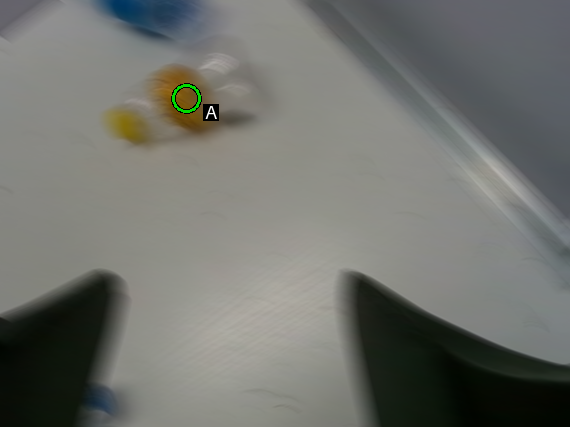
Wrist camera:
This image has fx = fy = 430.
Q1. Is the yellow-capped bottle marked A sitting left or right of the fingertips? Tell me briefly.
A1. The yellow-capped bottle marked A? left.

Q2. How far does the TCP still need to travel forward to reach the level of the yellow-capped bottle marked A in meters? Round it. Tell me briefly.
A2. 0.26 m along the approach axis.

